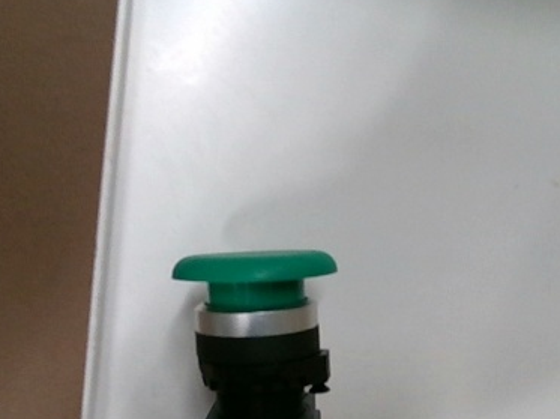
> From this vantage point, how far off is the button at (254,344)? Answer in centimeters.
12.4 cm
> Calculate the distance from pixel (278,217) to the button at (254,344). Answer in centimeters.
6.1 cm
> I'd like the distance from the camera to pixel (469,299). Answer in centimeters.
18.3 cm
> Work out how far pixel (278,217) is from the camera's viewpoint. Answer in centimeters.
17.9 cm
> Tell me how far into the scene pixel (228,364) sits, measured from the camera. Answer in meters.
0.125 m
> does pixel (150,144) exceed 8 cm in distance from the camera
Yes
